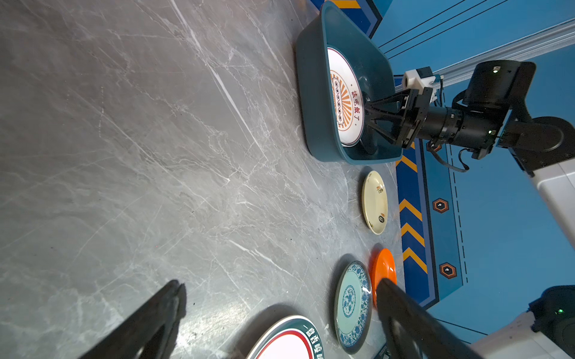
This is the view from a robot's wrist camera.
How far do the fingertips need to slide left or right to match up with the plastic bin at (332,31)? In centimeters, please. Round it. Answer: 10 cm to the right, roughly.
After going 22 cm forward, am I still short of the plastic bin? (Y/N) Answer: Y.
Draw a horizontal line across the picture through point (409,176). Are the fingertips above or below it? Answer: The fingertips appear below point (409,176) in the picture.
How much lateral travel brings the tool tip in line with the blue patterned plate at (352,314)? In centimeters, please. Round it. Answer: Best guess: 15 cm to the right.
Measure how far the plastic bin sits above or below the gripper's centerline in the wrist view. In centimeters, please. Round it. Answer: Roughly 15 cm up.
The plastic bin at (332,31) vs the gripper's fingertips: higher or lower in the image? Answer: In the image, the plastic bin at (332,31) appears higher than the gripper's fingertips.
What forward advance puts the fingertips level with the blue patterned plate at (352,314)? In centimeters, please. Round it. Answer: It's 18 cm.
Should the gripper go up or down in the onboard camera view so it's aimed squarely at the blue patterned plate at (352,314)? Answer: Needs to go down.
